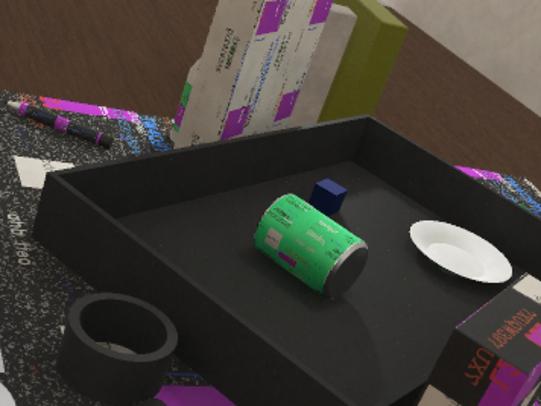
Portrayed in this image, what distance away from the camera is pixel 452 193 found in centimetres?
134.1

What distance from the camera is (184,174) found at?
1111mm

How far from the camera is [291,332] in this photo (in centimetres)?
96.9

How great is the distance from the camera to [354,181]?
1367 mm

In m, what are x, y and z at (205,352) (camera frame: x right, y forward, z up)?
(-0.058, 0.851, -0.133)

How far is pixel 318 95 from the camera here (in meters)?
2.955

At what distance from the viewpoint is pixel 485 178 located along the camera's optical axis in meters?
1.567

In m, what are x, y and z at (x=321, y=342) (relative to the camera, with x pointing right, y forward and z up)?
(0.052, 0.971, -0.142)

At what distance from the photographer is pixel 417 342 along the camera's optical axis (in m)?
1.034

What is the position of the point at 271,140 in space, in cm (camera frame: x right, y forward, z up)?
(0.1, 122.2, 7.8)

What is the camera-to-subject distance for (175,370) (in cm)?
85.6

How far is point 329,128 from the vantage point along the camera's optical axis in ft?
4.344
